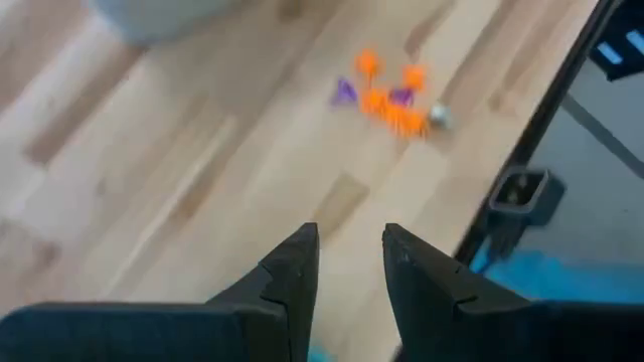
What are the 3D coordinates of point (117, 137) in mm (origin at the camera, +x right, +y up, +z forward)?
(-156, 35, 245)

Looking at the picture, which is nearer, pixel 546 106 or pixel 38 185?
pixel 38 185

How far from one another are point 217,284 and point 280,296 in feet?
0.718

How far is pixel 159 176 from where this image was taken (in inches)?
9.86

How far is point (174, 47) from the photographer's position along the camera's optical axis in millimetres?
257

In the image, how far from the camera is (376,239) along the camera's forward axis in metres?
0.290

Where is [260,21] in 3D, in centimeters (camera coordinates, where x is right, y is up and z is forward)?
(-5.4, 13.7, 27.3)

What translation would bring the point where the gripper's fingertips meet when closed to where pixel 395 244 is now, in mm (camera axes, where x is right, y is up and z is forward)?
(9, 2, -21)

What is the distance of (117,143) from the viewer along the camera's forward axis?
0.244 meters

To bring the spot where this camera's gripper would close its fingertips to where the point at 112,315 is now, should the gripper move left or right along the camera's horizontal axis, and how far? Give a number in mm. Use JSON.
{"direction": "left", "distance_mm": 33}

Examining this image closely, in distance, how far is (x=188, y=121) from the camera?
257 mm

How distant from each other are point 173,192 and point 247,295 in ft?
0.714

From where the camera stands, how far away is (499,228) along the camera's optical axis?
294 mm

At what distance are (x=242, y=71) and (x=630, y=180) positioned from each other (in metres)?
1.918

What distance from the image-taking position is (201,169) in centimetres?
25.8

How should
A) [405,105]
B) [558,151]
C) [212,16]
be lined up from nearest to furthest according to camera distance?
1. [212,16]
2. [405,105]
3. [558,151]

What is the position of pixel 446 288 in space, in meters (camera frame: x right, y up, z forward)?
(0.024, -0.021, 0.065)

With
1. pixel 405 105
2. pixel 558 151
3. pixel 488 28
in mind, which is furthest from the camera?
pixel 558 151

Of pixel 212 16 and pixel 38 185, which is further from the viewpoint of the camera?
pixel 212 16

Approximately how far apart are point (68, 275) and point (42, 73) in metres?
0.148

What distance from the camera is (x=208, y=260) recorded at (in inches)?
10.10

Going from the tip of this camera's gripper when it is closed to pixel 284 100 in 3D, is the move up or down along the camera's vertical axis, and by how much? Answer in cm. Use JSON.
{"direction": "up", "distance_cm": 9.0}

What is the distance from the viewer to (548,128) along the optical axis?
340 mm

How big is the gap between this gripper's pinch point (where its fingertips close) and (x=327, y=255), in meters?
0.175

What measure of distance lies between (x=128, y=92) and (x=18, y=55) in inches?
2.91

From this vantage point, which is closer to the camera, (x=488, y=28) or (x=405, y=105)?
(x=405, y=105)

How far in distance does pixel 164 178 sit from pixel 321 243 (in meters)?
0.136
